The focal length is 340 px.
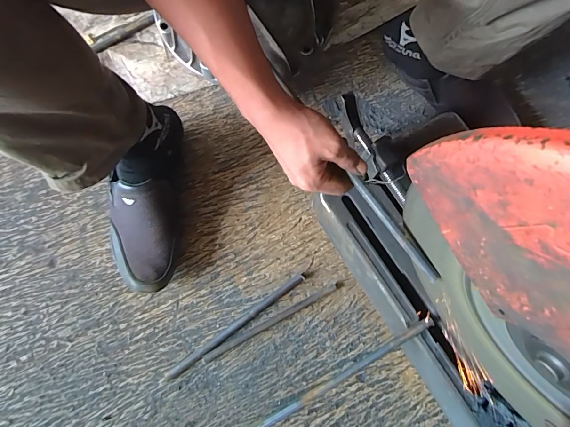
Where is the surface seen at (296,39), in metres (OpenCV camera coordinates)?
(0.019, -0.281, 0.554)

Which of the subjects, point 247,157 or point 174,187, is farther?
point 247,157

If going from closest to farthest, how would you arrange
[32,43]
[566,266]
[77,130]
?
[566,266] < [32,43] < [77,130]

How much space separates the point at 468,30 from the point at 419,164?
0.298m

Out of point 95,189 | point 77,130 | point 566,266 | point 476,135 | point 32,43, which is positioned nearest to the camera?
point 566,266

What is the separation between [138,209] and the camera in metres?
0.481

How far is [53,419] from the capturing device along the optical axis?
1.597 ft

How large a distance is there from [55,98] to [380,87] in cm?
49.3

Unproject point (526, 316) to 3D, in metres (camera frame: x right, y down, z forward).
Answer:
(0.158, 0.067, 0.223)

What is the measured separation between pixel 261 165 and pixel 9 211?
405 mm

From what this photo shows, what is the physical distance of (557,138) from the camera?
16.1 cm

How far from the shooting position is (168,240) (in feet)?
1.626

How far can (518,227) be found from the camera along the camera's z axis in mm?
193

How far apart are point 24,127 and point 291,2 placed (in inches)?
15.53

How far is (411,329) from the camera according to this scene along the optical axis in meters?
0.453

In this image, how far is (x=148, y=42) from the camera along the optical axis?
1.998 ft

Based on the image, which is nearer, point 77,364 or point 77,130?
point 77,130

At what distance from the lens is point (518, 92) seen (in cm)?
60.2

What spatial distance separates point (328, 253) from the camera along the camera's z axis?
54.5cm

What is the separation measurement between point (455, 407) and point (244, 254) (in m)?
0.360

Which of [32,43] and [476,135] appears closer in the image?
[476,135]

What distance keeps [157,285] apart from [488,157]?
1.442 feet

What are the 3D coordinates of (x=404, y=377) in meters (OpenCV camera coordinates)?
(0.178, 0.245, 0.512)
